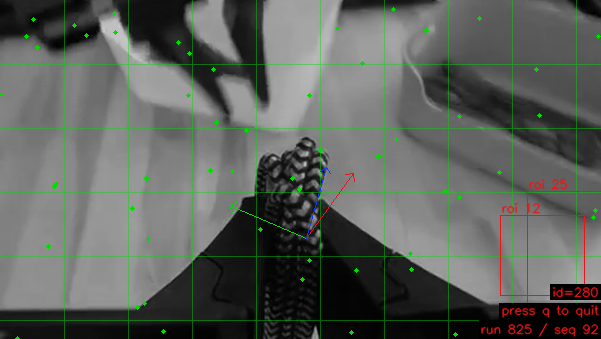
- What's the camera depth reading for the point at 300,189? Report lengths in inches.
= 3.5
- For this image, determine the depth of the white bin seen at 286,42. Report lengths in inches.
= 17.2
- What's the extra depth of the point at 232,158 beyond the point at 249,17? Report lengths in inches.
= 5.3
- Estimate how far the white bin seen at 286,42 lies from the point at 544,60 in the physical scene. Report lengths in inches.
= 9.3
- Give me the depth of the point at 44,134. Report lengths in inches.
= 14.4
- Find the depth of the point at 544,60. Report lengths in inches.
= 15.7
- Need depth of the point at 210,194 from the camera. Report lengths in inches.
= 13.3
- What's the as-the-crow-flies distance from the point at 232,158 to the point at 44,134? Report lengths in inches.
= 7.0
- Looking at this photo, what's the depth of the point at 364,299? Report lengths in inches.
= 2.8
